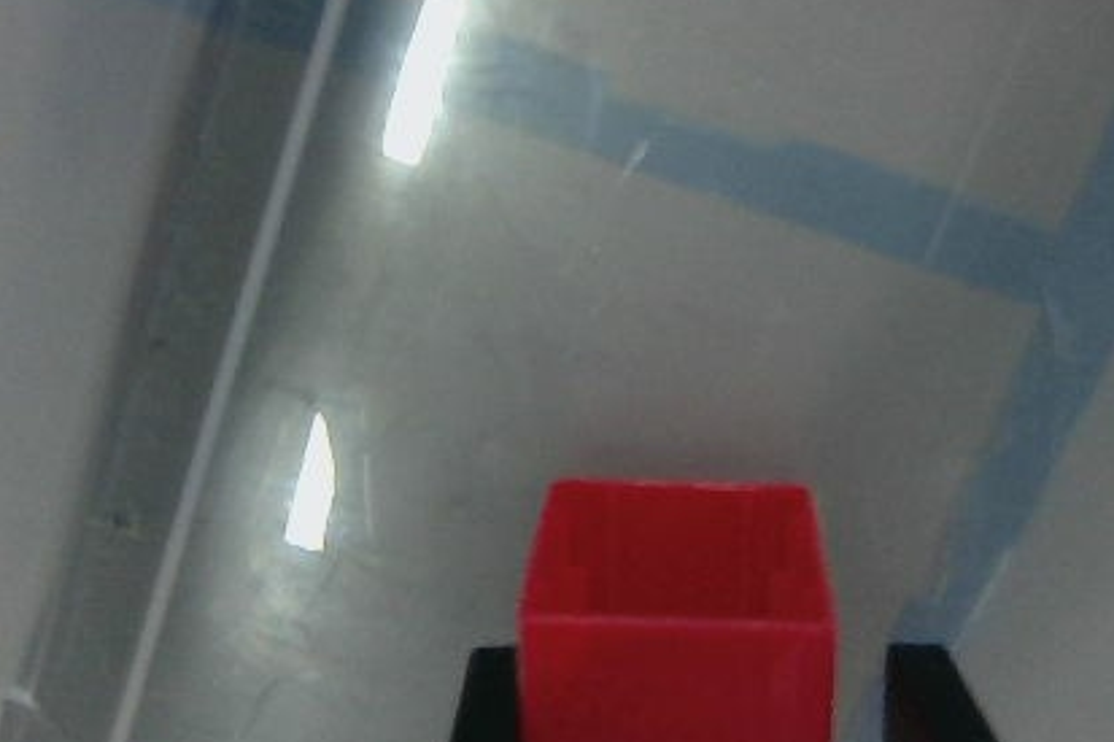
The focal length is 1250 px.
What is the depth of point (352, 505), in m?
0.16
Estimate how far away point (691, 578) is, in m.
0.13
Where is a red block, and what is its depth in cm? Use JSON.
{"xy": [675, 621], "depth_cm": 11.9}
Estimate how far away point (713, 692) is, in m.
0.12
